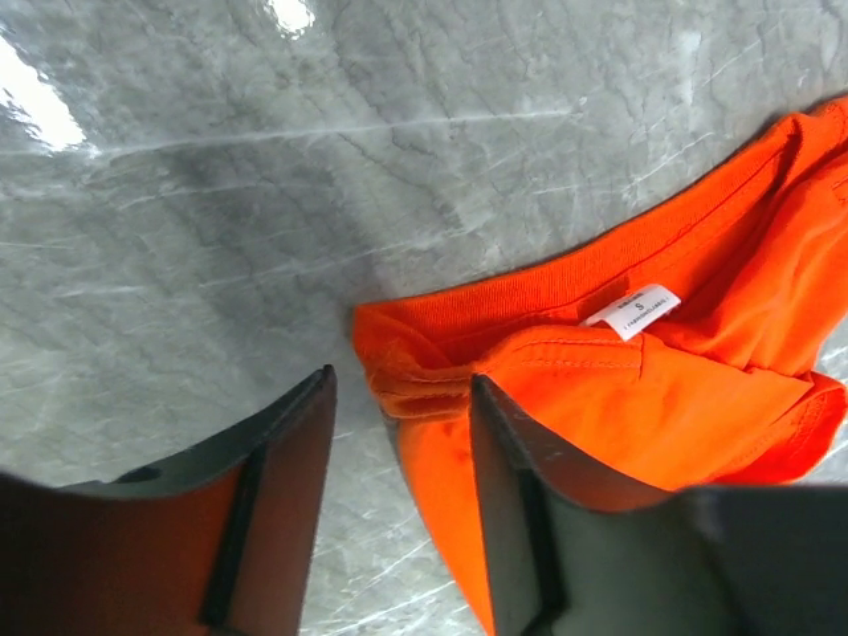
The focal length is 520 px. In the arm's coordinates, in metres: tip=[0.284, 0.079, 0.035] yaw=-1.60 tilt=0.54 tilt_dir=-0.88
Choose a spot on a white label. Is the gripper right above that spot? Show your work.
White label: at (637, 310)
Going straight down, the gripper lands at: (383, 355)
Offset right in the picture ~ 0.086 m
Offset up in the picture ~ 0.006 m
Picture right, in the arm's axes = (cos(yaw), sin(yaw)) = (cos(-1.60), sin(-1.60)) = (-0.029, -1.000)
Picture up, in the arm's axes = (-sin(yaw), cos(yaw)) = (1.000, -0.029)
Move = offset right * picture right + offset up * picture up = 0.086 * (-0.029, -1.000) + 0.006 * (1.000, -0.029) = (0.004, -0.086) m
Target = tip + move = (0.284, 0.079) + (0.004, -0.086) = (0.288, -0.007) m
Length of the move = sqrt(0.004**2 + (-0.086)**2) = 0.086 m
Lined up (within 0.02 m)? 0.086 >= 0.02, so no
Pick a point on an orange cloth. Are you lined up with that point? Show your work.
Orange cloth: at (713, 396)
Going straight down, the gripper lands at: (383, 355)
Offset right in the picture ~ 0.141 m
Offset up in the picture ~ -0.048 m
Picture right, in the arm's axes = (cos(yaw), sin(yaw)) = (cos(-1.60), sin(-1.60)) = (-0.029, -1.000)
Picture up, in the arm's axes = (-sin(yaw), cos(yaw)) = (1.000, -0.029)
Move = offset right * picture right + offset up * picture up = 0.141 * (-0.029, -1.000) + (-0.048) * (1.000, -0.029) = (-0.052, -0.140) m
Target = tip + move = (0.284, 0.079) + (-0.052, -0.140) = (0.232, -0.061) m
Length of the move = sqrt((-0.052)**2 + (-0.140)**2) = 0.149 m
Lined up (within 0.02 m)? 0.149 >= 0.02, so no
